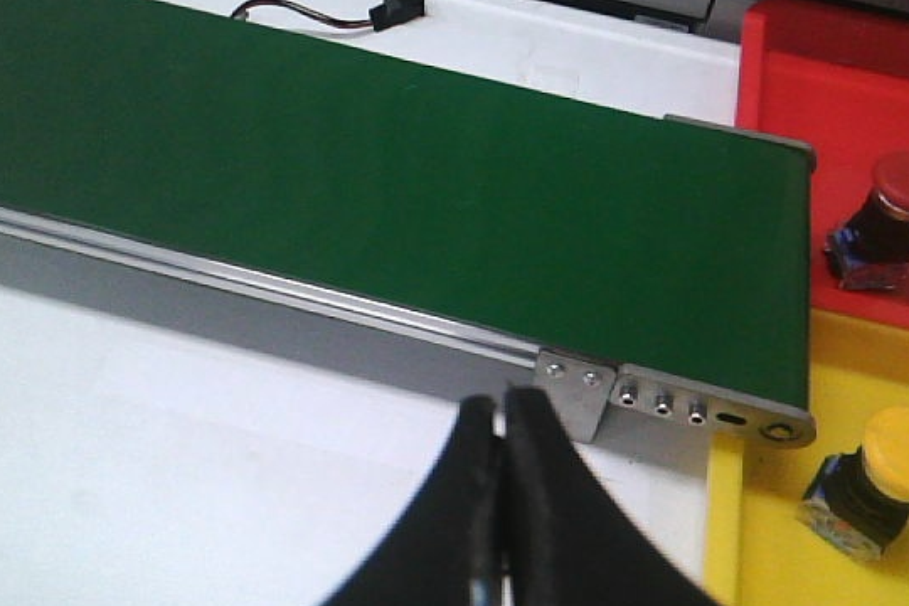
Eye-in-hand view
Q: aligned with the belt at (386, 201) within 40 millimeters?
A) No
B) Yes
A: A
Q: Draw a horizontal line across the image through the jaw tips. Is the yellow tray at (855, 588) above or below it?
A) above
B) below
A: B
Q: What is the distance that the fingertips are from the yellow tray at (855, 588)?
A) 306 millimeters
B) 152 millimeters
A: A
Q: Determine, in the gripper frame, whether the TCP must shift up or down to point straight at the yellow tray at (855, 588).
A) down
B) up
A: A
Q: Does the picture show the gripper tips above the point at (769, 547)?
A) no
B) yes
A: B
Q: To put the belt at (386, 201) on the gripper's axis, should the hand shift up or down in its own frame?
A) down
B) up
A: A
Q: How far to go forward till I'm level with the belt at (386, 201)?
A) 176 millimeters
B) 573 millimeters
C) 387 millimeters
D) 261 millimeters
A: D
